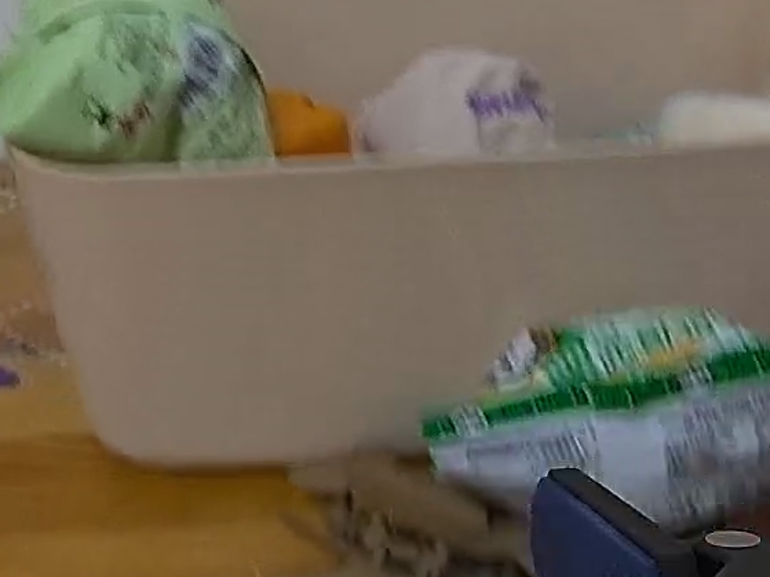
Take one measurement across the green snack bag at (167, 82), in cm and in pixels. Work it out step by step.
Real size: about 8.0 cm
Edges: (7, 43), (267, 107)
Apparent size = sqrt((267 - 7)^2 + (107 - 43)^2) = 268 px
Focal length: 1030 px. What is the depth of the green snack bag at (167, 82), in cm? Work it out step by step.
Depth = focal length * real size / apparent size = 1030 * 8.0 / 268 = 30.7 cm
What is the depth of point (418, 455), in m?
0.32
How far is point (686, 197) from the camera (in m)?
0.26
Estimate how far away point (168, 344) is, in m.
0.29
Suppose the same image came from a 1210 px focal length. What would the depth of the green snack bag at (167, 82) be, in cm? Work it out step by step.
Depth = focal length * real size / apparent size = 1210 * 8.0 / 268 = 36.1 cm
